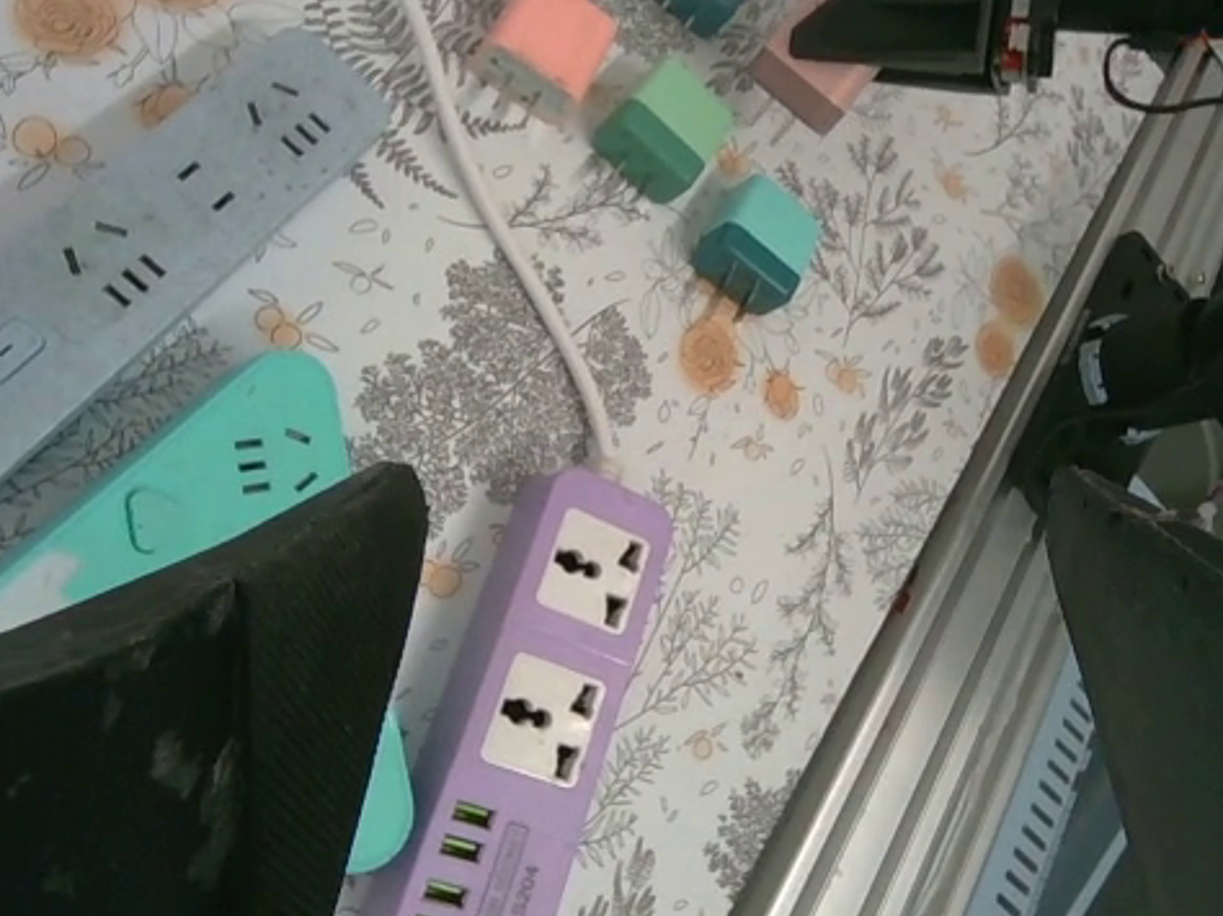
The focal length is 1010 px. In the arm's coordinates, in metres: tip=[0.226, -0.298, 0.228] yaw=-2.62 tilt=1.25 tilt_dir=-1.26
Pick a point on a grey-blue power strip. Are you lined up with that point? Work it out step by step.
Grey-blue power strip: at (14, 349)
Where the gripper would land, going straight down: (373, 596)
Error right in the image ≈ -0.108 m
Error up in the image ≈ 0.055 m
Image right, in the arm's axes = (cos(yaw), sin(yaw)) = (cos(-2.62), sin(-2.62)) = (-0.867, -0.498)
Image up, in the arm's axes = (-sin(yaw), cos(yaw)) = (0.498, -0.867)
Move = error right × image right + error up × image up = -0.108 × (-0.867, -0.498) + 0.055 × (0.498, -0.867) = (0.121, 0.006) m
Target = tip + move = (0.226, -0.298) + (0.121, 0.006) = (0.347, -0.292) m
Distance to move = √(0.121² + 0.006²) = 0.121 m
Lined up (within 0.02 m)? 0.121 ≥ 0.02, so no
